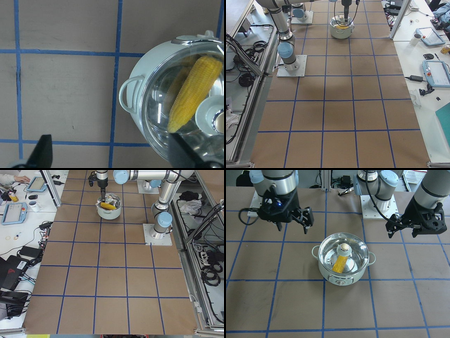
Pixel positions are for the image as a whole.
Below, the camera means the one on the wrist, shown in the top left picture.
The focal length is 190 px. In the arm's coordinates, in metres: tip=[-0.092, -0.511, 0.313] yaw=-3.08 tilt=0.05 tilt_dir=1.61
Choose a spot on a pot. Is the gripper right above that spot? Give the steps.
Pot: at (141, 78)
Spot straight below the gripper: (98, 73)
Error right in the picture ≈ 0.076 m
Error up in the picture ≈ 0.011 m (as if seen from straight overhead; perspective puts the point's pixel below the landing spot)
Picture right, in the arm's axes = (cos(yaw), sin(yaw)) = (cos(-3.08), sin(-3.08)) = (-0.998, -0.062)
Picture up, in the arm's axes = (-sin(yaw), cos(yaw)) = (0.062, -0.998)
Move = error right * picture right + error up * picture up = 0.076 * (-0.998, -0.062) + 0.011 * (0.062, -0.998) = (-0.075, -0.016) m
New position = tip + move = (-0.092, -0.511) + (-0.075, -0.016) = (-0.167, -0.527) m
Distance to move = sqrt((-0.075)^2 + (-0.016)^2) = 0.077 m
Lined up (within 0.02 m)? 0.077 >= 0.02, so no
